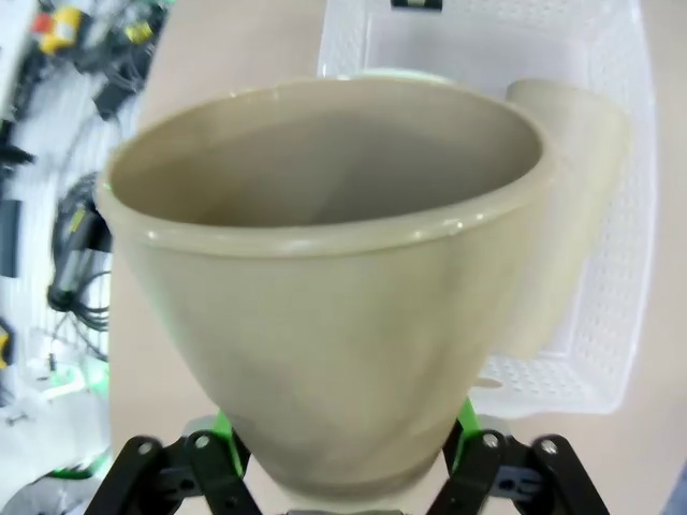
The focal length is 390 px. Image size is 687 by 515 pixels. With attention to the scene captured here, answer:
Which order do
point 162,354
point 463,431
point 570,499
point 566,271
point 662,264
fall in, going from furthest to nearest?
point 162,354 > point 662,264 > point 566,271 > point 463,431 > point 570,499

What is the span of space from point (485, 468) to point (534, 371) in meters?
0.202

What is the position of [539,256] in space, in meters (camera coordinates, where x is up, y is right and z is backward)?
(0.008, 0.101, -0.186)

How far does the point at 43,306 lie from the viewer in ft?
1.780

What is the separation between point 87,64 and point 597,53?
68.8 cm

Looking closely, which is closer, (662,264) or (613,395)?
(613,395)

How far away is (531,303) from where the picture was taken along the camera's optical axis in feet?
0.633

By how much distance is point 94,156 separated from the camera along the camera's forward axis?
0.504 m

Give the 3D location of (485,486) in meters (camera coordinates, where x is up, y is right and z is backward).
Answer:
(-0.050, 0.033, -0.077)

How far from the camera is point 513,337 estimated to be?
0.200 meters

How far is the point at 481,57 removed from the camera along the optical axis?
0.871 feet

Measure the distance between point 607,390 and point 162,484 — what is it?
0.243 meters

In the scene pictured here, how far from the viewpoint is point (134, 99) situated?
482 mm

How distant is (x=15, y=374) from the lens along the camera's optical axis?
576 mm

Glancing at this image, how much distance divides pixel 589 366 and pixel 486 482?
0.692ft

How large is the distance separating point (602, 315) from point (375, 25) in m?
0.288

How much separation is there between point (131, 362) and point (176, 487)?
299 mm

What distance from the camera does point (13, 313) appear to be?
56.5 centimetres

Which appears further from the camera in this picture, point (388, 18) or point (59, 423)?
point (59, 423)

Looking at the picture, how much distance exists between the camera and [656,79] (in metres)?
0.231

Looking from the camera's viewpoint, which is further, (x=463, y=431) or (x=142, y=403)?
(x=142, y=403)

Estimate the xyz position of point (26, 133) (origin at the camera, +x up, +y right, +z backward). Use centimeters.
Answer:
(27.1, -62.0, -54.2)

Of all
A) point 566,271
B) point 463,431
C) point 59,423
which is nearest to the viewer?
point 463,431
